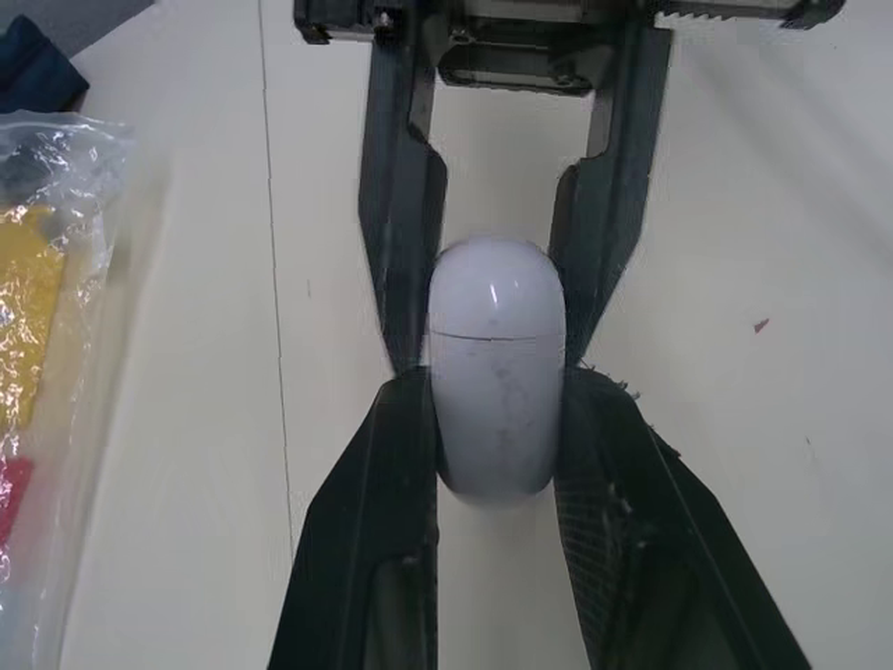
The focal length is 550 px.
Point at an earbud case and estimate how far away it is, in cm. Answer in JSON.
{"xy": [496, 370], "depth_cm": 7.7}
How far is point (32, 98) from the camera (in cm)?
49.3
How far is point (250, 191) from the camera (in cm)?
37.7
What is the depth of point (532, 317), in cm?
8.0
